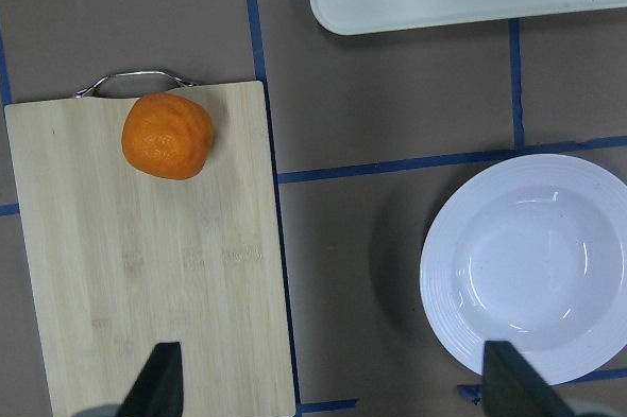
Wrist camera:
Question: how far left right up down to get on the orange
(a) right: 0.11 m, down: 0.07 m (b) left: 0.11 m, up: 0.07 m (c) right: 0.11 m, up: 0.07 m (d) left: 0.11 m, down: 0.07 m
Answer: (b)

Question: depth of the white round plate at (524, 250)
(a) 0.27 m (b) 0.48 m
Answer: (b)

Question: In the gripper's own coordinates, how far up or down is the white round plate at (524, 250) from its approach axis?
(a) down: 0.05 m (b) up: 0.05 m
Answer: (a)

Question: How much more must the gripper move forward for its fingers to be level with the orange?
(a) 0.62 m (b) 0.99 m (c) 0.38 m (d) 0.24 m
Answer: (d)

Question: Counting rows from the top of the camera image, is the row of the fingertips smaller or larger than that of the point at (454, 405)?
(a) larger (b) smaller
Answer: (b)

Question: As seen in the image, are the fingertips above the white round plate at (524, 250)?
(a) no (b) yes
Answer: (a)

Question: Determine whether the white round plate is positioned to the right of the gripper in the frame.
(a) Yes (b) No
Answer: (a)

